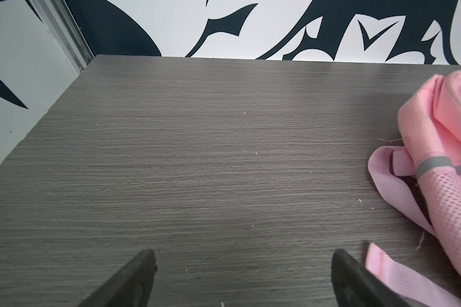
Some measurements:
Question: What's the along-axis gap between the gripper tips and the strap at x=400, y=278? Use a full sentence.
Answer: The fingertips would draw level with the strap at x=400, y=278 after a forward move of 3.0 cm.

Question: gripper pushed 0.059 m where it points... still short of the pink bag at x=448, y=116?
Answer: yes

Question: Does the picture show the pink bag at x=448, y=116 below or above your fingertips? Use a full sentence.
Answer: The pink bag at x=448, y=116 appears above the fingertips in the picture.

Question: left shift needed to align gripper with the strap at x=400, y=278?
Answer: no

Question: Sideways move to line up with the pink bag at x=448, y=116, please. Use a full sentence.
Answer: To line the gripper up with the pink bag at x=448, y=116, it needs to move 20.3 cm right.

